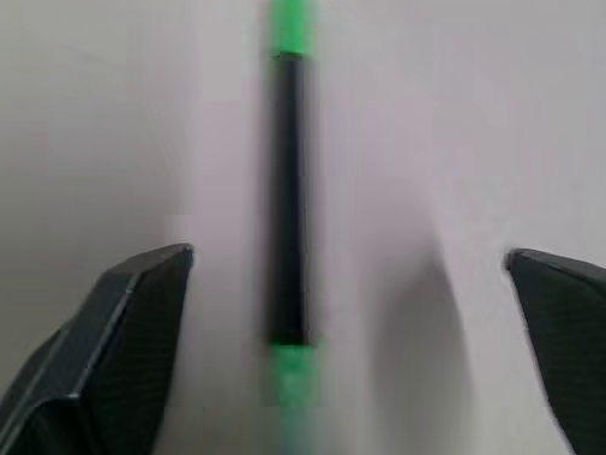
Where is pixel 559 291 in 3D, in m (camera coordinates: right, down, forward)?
(0.043, 0.011, 0.081)

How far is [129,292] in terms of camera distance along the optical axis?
67 millimetres

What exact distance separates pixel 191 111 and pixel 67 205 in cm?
4.1

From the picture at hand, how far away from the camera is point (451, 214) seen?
0.428 ft

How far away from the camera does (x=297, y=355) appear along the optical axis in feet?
0.338

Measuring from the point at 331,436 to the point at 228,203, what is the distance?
0.057 metres

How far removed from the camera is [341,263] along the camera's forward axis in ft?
0.378

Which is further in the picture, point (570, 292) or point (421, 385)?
point (421, 385)

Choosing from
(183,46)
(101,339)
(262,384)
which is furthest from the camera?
(183,46)

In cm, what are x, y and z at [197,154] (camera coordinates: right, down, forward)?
(-2.7, -1.9, 11.9)

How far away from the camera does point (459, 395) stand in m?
0.109

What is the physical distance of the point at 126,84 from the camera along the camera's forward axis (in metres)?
0.124

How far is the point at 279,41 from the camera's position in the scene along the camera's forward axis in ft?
0.454

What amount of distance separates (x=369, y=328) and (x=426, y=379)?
17 mm

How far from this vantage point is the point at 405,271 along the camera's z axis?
11.9cm

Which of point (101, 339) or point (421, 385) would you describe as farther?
point (421, 385)

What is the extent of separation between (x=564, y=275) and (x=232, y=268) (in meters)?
0.065

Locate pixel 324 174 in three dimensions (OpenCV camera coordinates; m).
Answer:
(0.006, -0.014, 0.125)

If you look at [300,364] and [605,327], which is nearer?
[605,327]

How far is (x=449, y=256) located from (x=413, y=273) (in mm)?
12

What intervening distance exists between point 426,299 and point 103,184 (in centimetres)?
8.3

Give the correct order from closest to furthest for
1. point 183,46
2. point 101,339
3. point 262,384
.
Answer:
point 101,339
point 262,384
point 183,46

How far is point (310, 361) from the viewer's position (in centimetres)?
10.3
